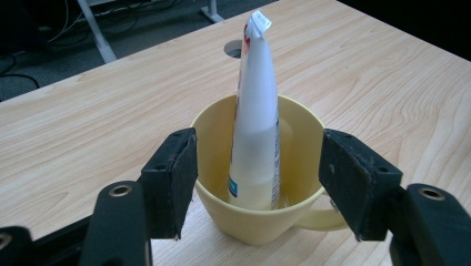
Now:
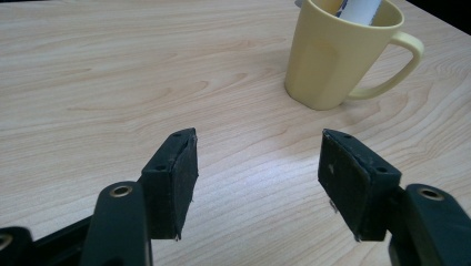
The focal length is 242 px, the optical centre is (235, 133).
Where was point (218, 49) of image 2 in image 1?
[124, 166]
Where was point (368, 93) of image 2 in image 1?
[317, 221]
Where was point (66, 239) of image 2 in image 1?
on the gripper
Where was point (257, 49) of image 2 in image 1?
hidden
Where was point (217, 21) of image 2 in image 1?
[124, 113]
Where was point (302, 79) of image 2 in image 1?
[223, 227]
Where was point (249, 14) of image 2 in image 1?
[166, 88]
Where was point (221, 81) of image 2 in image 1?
hidden
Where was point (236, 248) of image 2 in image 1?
out of view
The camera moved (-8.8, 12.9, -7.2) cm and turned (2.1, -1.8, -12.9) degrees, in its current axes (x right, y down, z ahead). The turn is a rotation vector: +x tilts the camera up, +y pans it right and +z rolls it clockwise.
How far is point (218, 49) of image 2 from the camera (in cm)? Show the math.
Match in image 1: (124, 166)
Lens distortion: small
Without the rotation = (124, 166) rotated by (-2.1, 1.8, 12.9) degrees = (127, 150)
Disparity in y = 150 - 49 = 101 px
Pixels from centre = 150 - 133 = 17 px
Depth = (focal length × move down - pixels from centre × move ahead) / disparity = (242 × 12.9 - 17 × (-7.2)) / 101 = (3121.8 - (-122.4)) / 101 = 3244.2 / 101 = 32.1 cm
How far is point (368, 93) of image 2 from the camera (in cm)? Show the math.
Match in image 1: (317, 221)
Lens distortion: small
Without the rotation = (317, 221) rotated by (-2.1, 1.8, 12.9) degrees = (303, 250)
Disparity in y = 250 - 93 = 157 px
Pixels from centre = 250 - 133 = 117 px
Depth = (focal length × move down - pixels from centre × move ahead) / disparity = (242 × 12.9 - 117 × (-7.2)) / 157 = (3121.8 - (-842.4)) / 157 = 3964.2 / 157 = 25.2 cm
